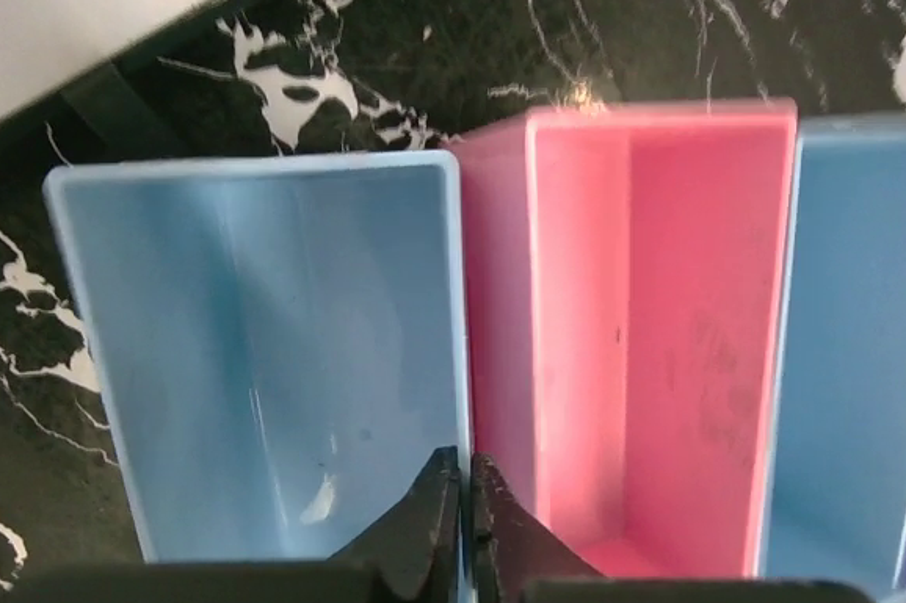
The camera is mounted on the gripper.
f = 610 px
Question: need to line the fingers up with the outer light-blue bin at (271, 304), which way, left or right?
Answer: left

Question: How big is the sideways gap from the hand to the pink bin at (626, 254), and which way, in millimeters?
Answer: 55 millimeters to the right

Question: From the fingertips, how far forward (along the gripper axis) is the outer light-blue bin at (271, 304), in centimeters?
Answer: 5.4 centimeters

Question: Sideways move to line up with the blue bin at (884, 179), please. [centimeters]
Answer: 13.7 centimeters to the right

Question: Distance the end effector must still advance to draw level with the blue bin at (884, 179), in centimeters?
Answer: 10.1 centimeters

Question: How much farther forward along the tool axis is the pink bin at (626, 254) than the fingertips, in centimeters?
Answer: 9.6 centimeters

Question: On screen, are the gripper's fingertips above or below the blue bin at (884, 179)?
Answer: below

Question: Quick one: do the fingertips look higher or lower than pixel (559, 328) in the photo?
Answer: lower

